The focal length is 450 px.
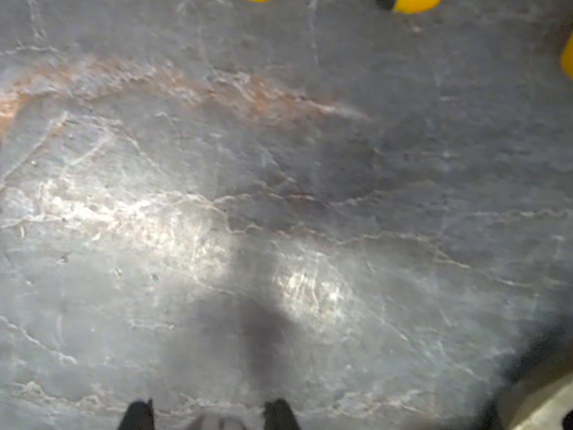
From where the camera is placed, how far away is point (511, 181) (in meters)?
0.12

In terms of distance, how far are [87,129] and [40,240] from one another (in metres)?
0.04

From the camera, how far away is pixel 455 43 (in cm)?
10.9

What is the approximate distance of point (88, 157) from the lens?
0.399ft

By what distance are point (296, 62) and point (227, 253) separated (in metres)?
0.05

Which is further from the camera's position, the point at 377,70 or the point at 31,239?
the point at 31,239

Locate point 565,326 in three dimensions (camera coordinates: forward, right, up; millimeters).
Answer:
(137, 70, -26)

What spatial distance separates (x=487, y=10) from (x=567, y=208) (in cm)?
5.0

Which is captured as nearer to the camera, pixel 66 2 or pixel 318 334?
pixel 66 2

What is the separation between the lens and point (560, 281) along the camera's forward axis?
0.13 meters

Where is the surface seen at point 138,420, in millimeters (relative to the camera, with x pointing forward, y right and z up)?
(85, -29, -36)

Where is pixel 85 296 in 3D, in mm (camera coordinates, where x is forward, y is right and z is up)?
(140, -66, -25)

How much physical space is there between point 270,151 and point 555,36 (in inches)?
2.61

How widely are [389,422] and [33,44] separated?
14.7cm

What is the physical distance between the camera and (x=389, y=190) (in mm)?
124

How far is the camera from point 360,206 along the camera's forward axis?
0.13 metres

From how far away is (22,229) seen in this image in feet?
0.43

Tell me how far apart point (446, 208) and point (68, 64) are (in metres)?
0.10

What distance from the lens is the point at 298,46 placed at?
0.11 m

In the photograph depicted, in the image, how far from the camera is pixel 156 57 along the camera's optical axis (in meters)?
0.11
